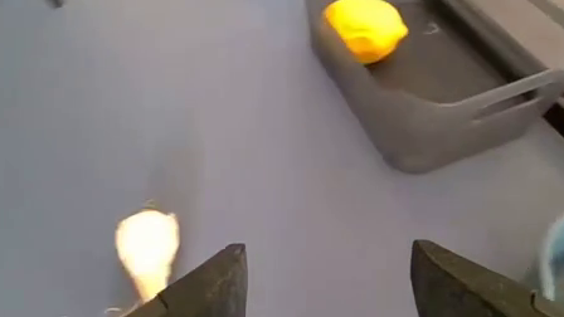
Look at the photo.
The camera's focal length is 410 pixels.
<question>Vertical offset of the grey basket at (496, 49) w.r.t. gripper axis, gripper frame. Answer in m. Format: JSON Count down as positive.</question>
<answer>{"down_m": -0.05}</answer>
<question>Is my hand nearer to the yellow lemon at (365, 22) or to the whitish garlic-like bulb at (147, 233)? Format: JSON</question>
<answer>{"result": "whitish garlic-like bulb"}</answer>
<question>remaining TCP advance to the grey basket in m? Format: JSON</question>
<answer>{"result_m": 0.26}</answer>
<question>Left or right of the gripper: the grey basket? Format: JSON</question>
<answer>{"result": "right"}</answer>
